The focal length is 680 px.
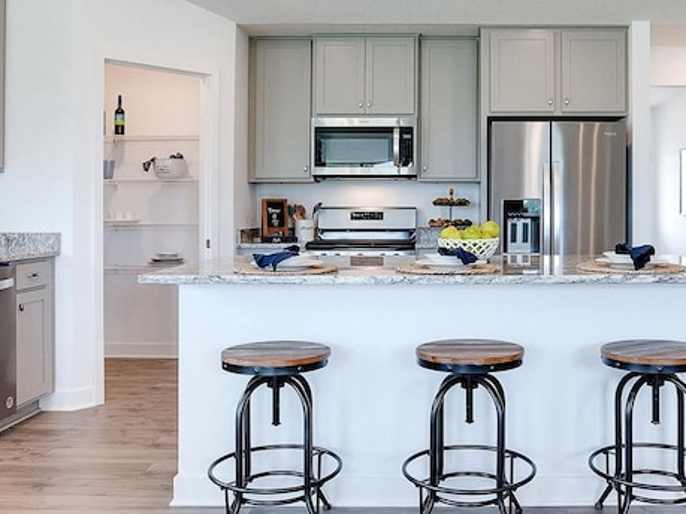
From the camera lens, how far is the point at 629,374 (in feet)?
7.33

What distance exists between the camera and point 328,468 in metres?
2.52

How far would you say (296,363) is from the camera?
2098 mm

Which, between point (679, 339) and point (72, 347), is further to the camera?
point (72, 347)

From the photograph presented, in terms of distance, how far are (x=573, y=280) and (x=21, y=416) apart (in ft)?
9.53

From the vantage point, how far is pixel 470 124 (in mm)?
4919

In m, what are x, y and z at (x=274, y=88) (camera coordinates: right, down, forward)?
(-0.51, -1.24, 4.98)

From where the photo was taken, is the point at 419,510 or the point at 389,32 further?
the point at 389,32

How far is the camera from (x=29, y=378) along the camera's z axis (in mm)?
3534

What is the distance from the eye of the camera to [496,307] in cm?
247

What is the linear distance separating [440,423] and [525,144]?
2802 millimetres

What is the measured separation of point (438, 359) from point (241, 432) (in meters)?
0.66

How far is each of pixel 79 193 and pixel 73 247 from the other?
0.98 feet

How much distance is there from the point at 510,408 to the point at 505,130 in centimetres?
256

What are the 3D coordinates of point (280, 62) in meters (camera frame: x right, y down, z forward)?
(-0.46, -1.44, 4.98)

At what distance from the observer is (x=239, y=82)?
470 cm

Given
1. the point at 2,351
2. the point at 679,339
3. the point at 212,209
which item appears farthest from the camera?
the point at 212,209

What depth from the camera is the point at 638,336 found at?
2458 millimetres

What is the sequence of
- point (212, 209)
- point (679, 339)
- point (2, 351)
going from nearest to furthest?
point (679, 339) < point (2, 351) < point (212, 209)

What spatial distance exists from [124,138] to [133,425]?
8.09 ft

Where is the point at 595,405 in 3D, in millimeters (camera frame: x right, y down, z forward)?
(925, 544, 2477)

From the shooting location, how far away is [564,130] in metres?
4.51

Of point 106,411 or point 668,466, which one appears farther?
point 106,411
